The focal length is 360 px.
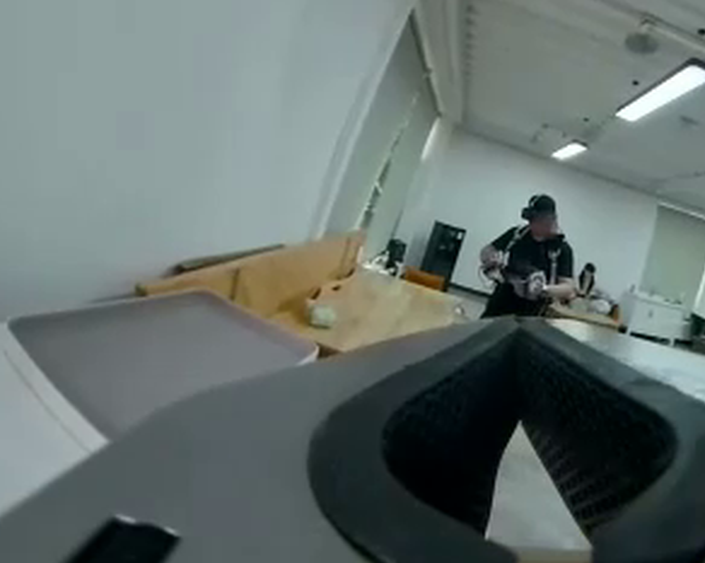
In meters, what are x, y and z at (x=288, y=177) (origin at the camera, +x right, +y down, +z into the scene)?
(-0.247, -0.366, 1.383)

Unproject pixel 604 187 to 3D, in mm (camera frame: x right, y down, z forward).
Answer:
(3265, -1082, 3931)

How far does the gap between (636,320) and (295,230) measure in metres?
4.801

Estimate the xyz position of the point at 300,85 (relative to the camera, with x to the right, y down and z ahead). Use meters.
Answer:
(-0.207, -0.611, 1.132)

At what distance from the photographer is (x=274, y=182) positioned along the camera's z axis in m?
1.296

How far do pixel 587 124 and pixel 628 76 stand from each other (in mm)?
1393

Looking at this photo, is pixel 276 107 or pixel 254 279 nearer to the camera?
pixel 276 107

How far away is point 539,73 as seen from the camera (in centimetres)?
267.0

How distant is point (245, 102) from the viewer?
93.8 cm

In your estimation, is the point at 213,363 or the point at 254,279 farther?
the point at 254,279

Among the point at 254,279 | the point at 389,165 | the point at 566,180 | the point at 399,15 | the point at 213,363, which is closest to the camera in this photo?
the point at 213,363

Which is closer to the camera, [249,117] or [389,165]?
[249,117]

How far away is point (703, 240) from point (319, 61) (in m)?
5.064

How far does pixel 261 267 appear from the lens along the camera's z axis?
1.320m

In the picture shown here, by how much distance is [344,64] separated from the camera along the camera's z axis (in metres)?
1.318

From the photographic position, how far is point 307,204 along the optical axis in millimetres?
1662

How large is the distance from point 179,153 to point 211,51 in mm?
232

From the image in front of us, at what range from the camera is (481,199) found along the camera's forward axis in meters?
4.654

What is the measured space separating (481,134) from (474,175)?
0.598 metres

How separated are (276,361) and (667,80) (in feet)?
7.901

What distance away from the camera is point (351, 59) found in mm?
1346

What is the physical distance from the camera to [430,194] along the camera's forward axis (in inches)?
191.35

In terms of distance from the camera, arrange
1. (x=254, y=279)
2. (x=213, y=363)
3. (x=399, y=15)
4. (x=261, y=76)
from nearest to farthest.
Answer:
(x=213, y=363), (x=261, y=76), (x=254, y=279), (x=399, y=15)
